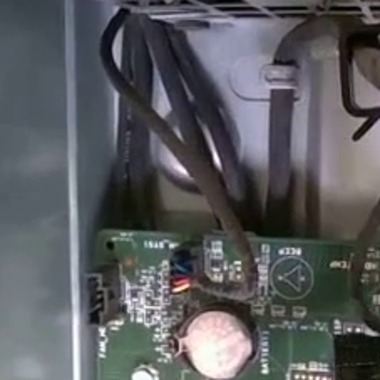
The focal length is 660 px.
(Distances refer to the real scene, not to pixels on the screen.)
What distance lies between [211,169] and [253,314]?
0.04m

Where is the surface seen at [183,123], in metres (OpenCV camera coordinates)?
(-0.002, -0.020, 0.202)

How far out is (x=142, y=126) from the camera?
21.1 centimetres

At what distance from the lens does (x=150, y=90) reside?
210 millimetres

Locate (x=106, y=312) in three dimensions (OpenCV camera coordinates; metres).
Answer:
(-0.023, 0.035, 0.198)

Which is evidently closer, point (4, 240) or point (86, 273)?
point (4, 240)

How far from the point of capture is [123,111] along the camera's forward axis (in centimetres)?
21.2

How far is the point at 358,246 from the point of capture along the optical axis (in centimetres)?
17.9

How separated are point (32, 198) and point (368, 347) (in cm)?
9.3

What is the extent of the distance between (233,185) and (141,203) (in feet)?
0.10

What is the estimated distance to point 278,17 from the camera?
0.600 feet

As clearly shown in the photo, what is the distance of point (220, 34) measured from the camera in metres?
0.20

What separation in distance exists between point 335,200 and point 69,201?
7.7 cm

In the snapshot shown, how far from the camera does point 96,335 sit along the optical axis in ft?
0.69

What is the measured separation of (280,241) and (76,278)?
6.0cm

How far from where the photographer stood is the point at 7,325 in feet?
0.57

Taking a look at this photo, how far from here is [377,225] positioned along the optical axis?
182 mm

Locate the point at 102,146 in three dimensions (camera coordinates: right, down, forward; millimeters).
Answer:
(-26, -14, 210)

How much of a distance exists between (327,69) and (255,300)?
0.232ft
